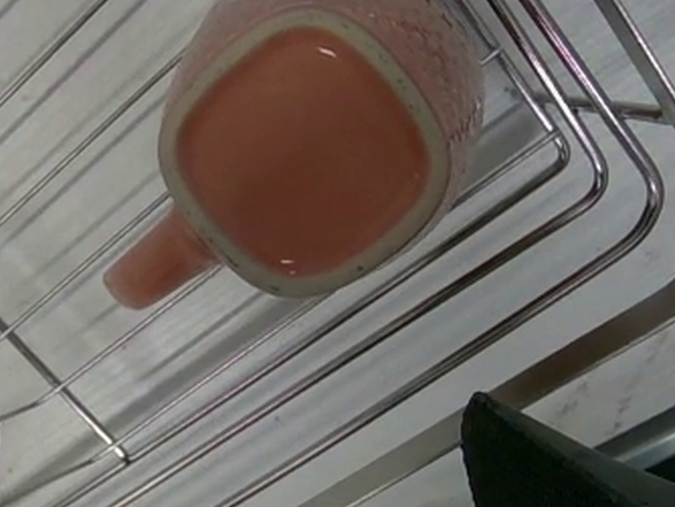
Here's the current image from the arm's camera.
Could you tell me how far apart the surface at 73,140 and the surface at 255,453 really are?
The actual distance between the surface at 73,140 and the surface at 255,453 is close to 146 millimetres.

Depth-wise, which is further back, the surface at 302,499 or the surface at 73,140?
Of the surface at 302,499 and the surface at 73,140, the more distant from the viewpoint is the surface at 302,499.

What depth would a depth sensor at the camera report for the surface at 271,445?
From where the picture was taken, the surface at 271,445 is about 324 millimetres away.

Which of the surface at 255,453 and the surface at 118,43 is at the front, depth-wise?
For the surface at 255,453 versus the surface at 118,43, closer to the camera is the surface at 118,43.

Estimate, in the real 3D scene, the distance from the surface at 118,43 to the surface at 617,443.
The vector from the surface at 118,43 to the surface at 617,443 has a length of 237 millimetres.

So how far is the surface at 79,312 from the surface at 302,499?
The surface at 79,312 and the surface at 302,499 are 122 millimetres apart.

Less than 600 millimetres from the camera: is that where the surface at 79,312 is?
yes

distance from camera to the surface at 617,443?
The distance between the camera and the surface at 617,443 comes out to 314 millimetres.

